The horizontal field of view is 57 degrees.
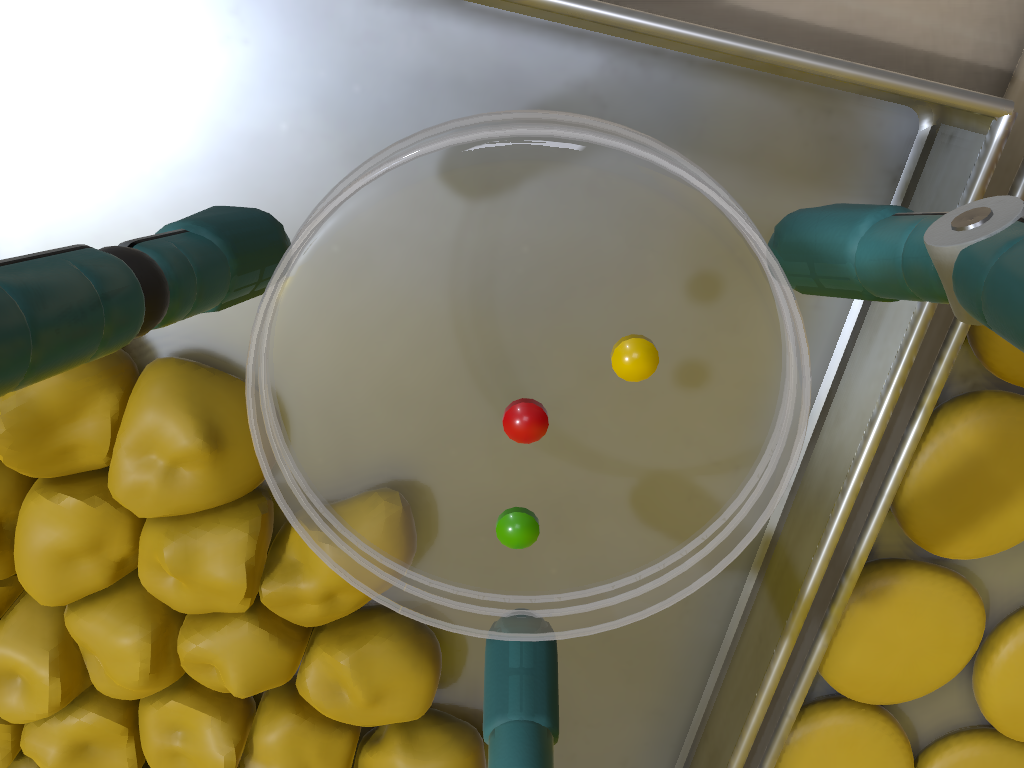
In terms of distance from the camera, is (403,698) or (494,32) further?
(403,698)

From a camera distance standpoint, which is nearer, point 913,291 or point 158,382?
point 913,291

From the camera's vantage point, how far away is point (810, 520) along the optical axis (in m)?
0.241

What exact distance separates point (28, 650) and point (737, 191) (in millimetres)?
219

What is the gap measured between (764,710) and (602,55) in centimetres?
17.1

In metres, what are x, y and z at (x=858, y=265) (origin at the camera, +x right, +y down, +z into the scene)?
(0.053, -0.018, 0.143)

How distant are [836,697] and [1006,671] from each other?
0.155 feet

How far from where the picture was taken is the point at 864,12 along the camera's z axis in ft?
0.692

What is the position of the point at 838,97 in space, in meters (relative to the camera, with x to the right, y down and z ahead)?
(0.075, -0.066, 0.215)

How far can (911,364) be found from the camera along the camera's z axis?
0.210 meters

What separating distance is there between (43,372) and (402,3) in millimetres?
134

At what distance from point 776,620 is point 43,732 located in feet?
0.669

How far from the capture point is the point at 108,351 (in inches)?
4.74

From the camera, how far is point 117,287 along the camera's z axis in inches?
4.65

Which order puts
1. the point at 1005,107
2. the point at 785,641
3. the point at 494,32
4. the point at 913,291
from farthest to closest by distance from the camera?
the point at 785,641
the point at 494,32
the point at 1005,107
the point at 913,291

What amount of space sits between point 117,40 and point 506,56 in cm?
8.8

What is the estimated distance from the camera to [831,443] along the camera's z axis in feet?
0.781

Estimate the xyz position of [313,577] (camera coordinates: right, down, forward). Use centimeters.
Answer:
(-5.2, 5.0, 24.5)

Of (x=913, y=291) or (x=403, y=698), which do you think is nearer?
(x=913, y=291)

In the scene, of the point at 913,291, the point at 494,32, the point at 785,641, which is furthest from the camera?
the point at 785,641

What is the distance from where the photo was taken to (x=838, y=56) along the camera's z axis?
0.704 ft

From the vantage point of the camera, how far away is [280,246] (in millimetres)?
160

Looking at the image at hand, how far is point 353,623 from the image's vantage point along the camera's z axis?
0.264 meters
